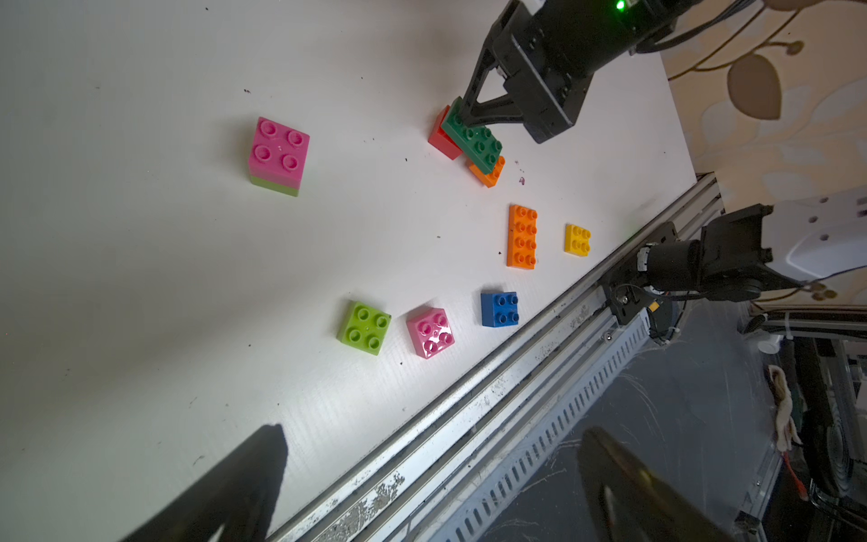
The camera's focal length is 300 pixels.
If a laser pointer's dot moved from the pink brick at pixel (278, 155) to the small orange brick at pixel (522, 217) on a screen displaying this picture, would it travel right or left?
right

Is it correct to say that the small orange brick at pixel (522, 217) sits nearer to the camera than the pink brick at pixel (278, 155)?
no

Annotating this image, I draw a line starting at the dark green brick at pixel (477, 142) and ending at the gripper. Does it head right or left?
left

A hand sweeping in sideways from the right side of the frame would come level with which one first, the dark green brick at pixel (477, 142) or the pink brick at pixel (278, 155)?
the dark green brick

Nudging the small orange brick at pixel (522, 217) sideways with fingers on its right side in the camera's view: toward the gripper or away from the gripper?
toward the gripper

